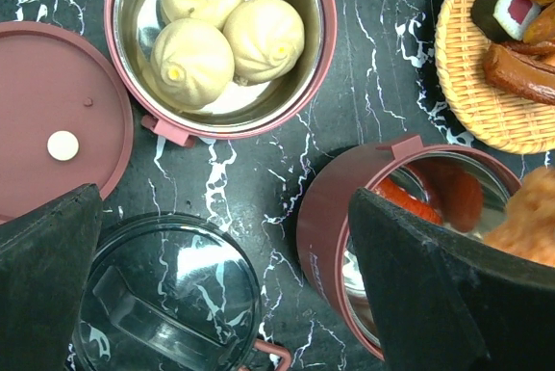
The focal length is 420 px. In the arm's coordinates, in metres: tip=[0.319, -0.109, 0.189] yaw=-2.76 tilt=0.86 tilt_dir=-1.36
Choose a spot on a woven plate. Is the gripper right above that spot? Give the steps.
Woven plate: pixel (524, 127)
Going straight down, the gripper lands at: (182, 159)
Offset right in the image ≈ 0.293 m
Offset up in the image ≈ 0.026 m
Image right, in the arm's axes = (cos(yaw), sin(yaw)) = (cos(-2.76), sin(-2.76)) = (-0.928, -0.372)
Image up, in the arm's axes = (-sin(yaw), cos(yaw)) = (0.372, -0.928)
Move = offset right × image right + offset up × image up = 0.293 × (-0.928, -0.372) + 0.026 × (0.372, -0.928) = (-0.262, -0.133) m
Goal = tip + move = (0.319, -0.109) + (-0.262, -0.133) = (0.057, -0.242) m
Distance to move = √((-0.262)² + (-0.133)²) = 0.294 m
Lined up (within 0.02 m)? 0.294 ≥ 0.02, so no
